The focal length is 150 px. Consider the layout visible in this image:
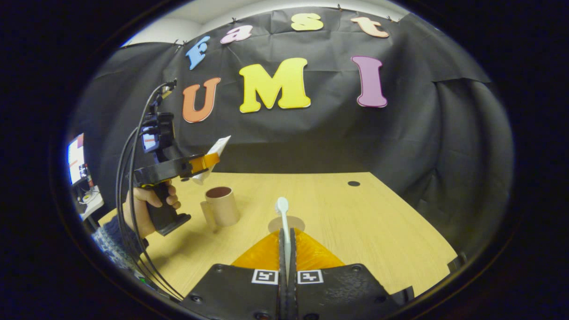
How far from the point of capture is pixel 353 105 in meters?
0.570

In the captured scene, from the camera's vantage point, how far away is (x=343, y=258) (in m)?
0.207

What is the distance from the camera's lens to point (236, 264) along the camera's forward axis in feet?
0.238

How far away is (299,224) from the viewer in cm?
34.1

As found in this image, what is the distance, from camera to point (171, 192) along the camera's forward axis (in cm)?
18.7

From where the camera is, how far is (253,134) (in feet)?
2.415

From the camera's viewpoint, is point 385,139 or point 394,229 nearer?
point 394,229

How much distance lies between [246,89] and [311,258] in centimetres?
82.3

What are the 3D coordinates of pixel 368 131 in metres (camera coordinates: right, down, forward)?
(0.375, -0.151, 0.584)

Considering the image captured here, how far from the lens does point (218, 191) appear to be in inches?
14.11

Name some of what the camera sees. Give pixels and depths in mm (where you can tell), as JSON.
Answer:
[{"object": "toothbrush", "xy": [284, 222]}, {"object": "cup", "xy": [220, 205], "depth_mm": 314}]

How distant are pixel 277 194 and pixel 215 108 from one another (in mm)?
651

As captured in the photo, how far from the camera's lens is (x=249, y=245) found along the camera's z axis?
26.7 centimetres

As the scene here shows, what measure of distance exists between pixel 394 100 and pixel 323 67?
15.03 inches

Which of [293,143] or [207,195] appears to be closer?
[207,195]

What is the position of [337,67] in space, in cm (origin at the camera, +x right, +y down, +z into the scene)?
(24.3, -49.7, 54.4)

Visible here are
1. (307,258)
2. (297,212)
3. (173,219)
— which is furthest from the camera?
(297,212)

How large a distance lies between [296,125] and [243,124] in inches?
10.79
